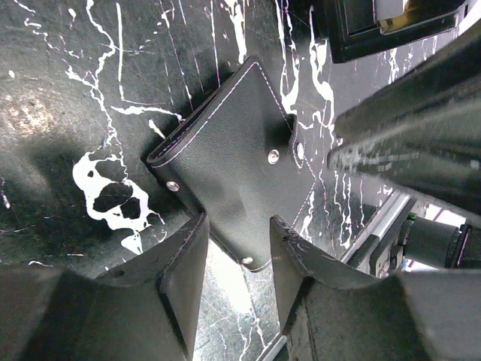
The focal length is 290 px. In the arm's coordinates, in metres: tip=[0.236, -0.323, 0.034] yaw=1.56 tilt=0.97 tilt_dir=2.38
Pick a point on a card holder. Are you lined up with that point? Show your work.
Card holder: at (229, 162)
Spot straight below the gripper: (223, 216)
Error right in the picture ≈ 0.002 m
Error up in the picture ≈ 0.029 m
Picture right, in the arm's axes = (cos(yaw), sin(yaw)) = (cos(1.56), sin(1.56)) = (0.011, 1.000)
Picture up, in the arm's axes = (-sin(yaw), cos(yaw)) = (-1.000, 0.011)
Move = error right * picture right + error up * picture up = 0.002 * (0.011, 1.000) + 0.029 * (-1.000, 0.011) = (-0.029, 0.002) m
Goal = tip + move = (0.236, -0.323) + (-0.029, 0.002) = (0.207, -0.321) m
Length of the move = sqrt((-0.029)^2 + 0.002^2) = 0.029 m
Lined up (within 0.02 m)? 0.029 >= 0.02, so no
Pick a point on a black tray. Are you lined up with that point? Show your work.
Black tray: at (376, 34)
Spot straight below the gripper: (223, 216)
Error right in the picture ≈ 0.083 m
Error up in the picture ≈ 0.100 m
Picture right, in the arm's axes = (cos(yaw), sin(yaw)) = (cos(1.56), sin(1.56)) = (0.011, 1.000)
Picture up, in the arm's axes = (-sin(yaw), cos(yaw)) = (-1.000, 0.011)
Move = error right * picture right + error up * picture up = 0.083 * (0.011, 1.000) + 0.100 * (-1.000, 0.011) = (-0.099, 0.084) m
Goal = tip + move = (0.236, -0.323) + (-0.099, 0.084) = (0.137, -0.239) m
Length of the move = sqrt((-0.099)^2 + 0.084^2) = 0.130 m
Lined up (within 0.02 m)? 0.130 >= 0.02, so no
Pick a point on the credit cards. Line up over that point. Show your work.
Credit cards: at (410, 22)
Spot straight below the gripper: (223, 216)
Error right in the picture ≈ 0.095 m
Error up in the picture ≈ 0.106 m
Picture right, in the arm's axes = (cos(yaw), sin(yaw)) = (cos(1.56), sin(1.56)) = (0.011, 1.000)
Picture up, in the arm's axes = (-sin(yaw), cos(yaw)) = (-1.000, 0.011)
Move = error right * picture right + error up * picture up = 0.095 * (0.011, 1.000) + 0.106 * (-1.000, 0.011) = (-0.105, 0.096) m
Goal = tip + move = (0.236, -0.323) + (-0.105, 0.096) = (0.131, -0.227) m
Length of the move = sqrt((-0.105)^2 + 0.096^2) = 0.142 m
Lined up to begin with (within 0.02 m)? 0.142 >= 0.02, so no
